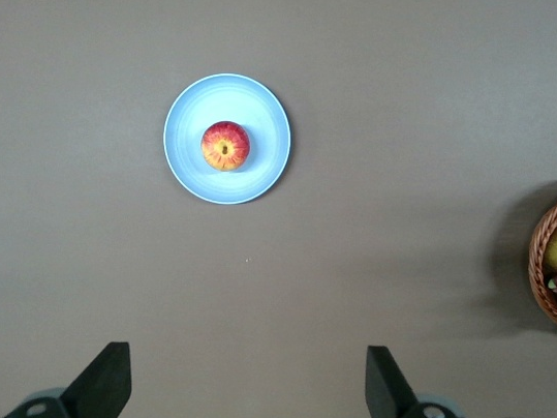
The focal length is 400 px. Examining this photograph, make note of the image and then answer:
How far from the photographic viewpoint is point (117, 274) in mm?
683

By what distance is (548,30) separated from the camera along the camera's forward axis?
1.938 feet

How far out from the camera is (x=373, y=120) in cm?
62.3

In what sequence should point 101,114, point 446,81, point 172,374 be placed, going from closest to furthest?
1. point 446,81
2. point 101,114
3. point 172,374

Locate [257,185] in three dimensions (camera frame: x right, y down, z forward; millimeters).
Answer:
(-33, -36, 630)

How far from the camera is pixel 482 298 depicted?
2.109 feet

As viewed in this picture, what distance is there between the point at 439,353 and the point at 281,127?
17.72 inches

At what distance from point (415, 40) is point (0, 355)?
35.14 inches

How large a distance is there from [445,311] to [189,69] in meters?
0.566

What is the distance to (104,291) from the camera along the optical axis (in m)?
0.688

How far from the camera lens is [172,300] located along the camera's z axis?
681 millimetres

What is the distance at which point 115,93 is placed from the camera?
25.43 inches

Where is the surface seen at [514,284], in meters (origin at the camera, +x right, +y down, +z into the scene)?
(0.376, 0.120, 0.637)

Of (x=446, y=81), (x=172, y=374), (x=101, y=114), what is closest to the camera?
(x=446, y=81)

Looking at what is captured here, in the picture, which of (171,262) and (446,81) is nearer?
(446,81)

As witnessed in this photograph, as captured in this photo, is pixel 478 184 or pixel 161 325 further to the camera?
pixel 161 325

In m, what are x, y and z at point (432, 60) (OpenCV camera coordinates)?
(0.232, -0.223, 0.607)

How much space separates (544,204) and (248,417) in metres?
0.602

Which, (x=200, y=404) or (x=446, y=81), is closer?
(x=446, y=81)

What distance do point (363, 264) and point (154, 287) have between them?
354 millimetres

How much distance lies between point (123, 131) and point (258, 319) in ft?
1.256

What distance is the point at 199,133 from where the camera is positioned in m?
0.637

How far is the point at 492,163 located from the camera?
0.618 m
